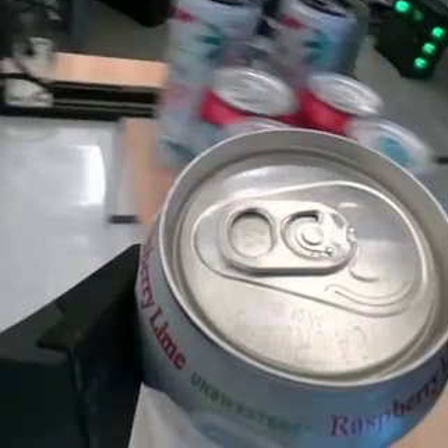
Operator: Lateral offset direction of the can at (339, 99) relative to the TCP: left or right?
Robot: Right.
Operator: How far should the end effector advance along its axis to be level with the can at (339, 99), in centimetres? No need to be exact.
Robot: 22 centimetres.
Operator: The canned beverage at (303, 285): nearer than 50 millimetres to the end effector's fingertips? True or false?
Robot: True.
